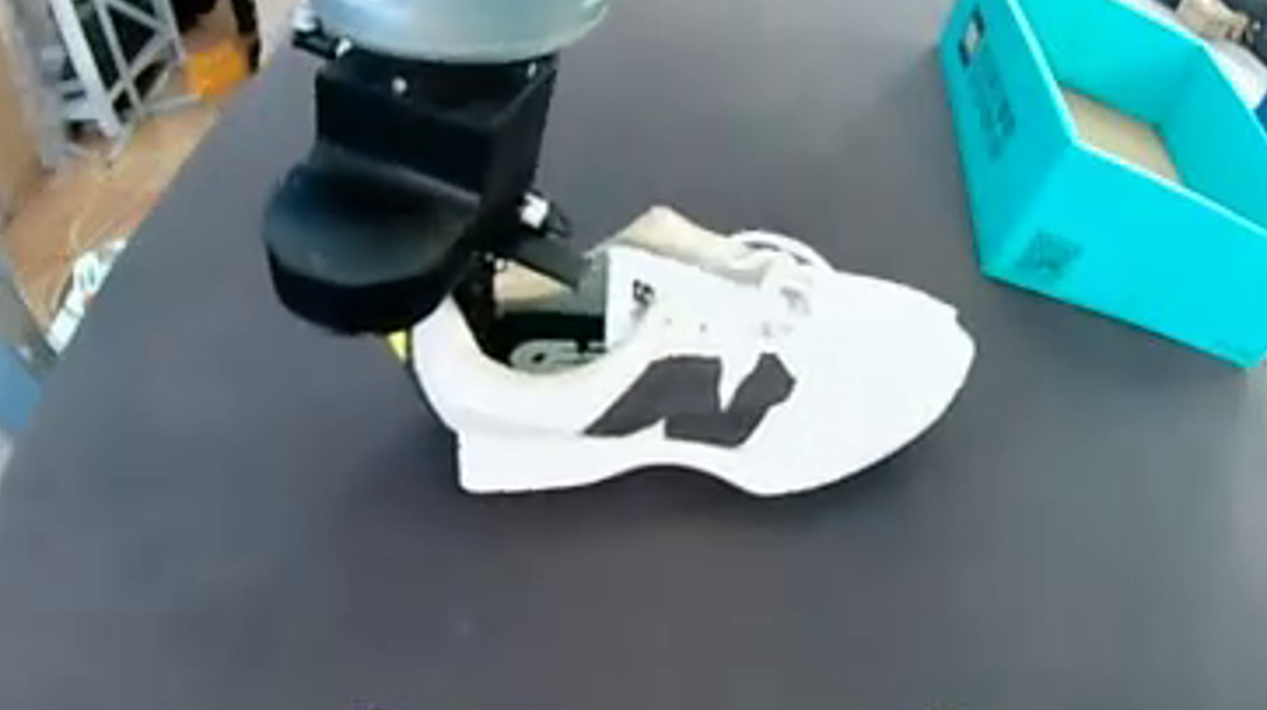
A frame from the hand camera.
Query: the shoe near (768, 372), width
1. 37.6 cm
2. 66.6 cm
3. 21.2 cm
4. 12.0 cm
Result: 4.
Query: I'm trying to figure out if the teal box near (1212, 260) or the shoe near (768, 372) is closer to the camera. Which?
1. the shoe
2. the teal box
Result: 1.
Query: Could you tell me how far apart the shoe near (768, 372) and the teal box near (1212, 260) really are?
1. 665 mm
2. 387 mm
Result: 2.
